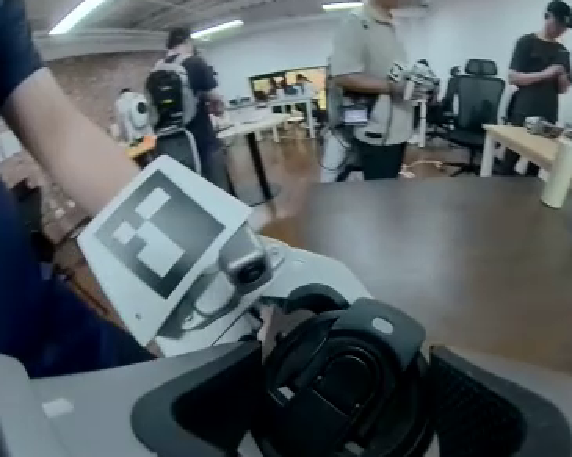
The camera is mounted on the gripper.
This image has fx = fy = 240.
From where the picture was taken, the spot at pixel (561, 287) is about 22 cm away.
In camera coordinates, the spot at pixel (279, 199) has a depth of 259 cm.
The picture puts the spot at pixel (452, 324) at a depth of 26 cm.
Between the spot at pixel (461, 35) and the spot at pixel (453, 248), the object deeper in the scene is the spot at pixel (461, 35).
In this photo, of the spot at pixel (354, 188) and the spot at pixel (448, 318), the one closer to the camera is the spot at pixel (448, 318).
